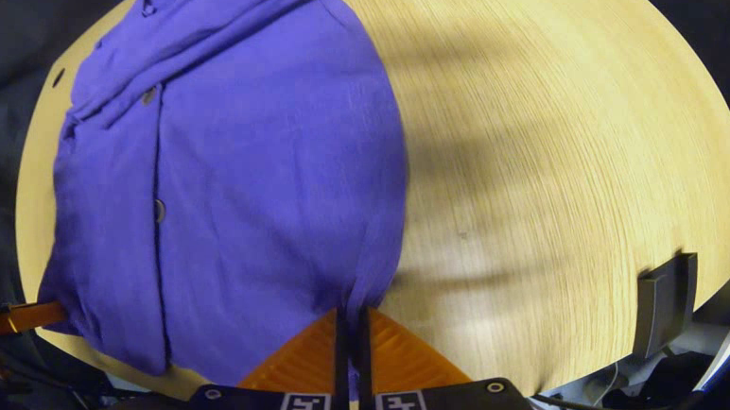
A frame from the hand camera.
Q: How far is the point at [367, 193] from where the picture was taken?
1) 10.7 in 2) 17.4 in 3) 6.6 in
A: 3) 6.6 in
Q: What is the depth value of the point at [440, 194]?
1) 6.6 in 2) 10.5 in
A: 1) 6.6 in
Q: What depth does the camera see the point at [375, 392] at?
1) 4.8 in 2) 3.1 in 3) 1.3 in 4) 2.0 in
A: 2) 3.1 in
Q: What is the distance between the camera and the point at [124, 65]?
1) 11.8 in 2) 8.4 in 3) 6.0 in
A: 2) 8.4 in
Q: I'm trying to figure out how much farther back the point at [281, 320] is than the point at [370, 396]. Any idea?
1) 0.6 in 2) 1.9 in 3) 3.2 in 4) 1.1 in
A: 3) 3.2 in
